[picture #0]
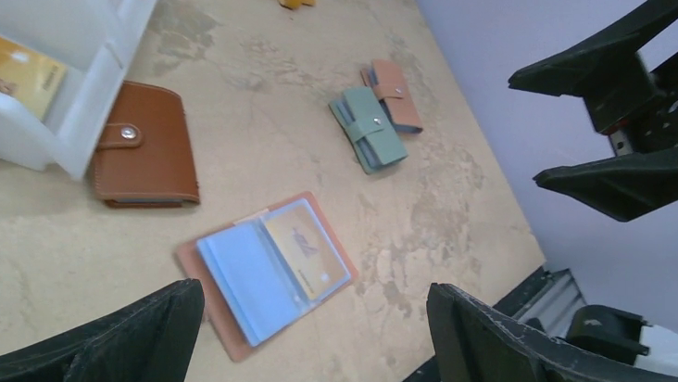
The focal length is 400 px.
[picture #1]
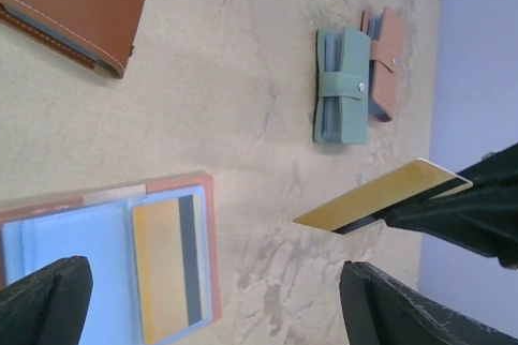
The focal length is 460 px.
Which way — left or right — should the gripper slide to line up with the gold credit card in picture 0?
left
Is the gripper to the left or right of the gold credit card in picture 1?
left
